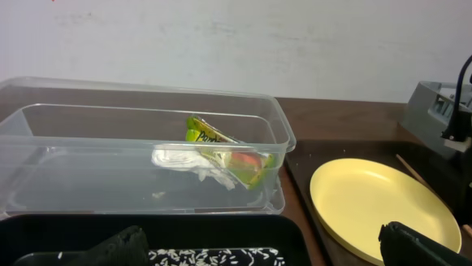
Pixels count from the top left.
With respect to the gripper tips, the lateral displacement of the black tray @ (x=33, y=233) is 0.202 m to the left.
The forward distance from the fingertips along the tool axis to the black tray @ (x=33, y=233) is 0.102 m.
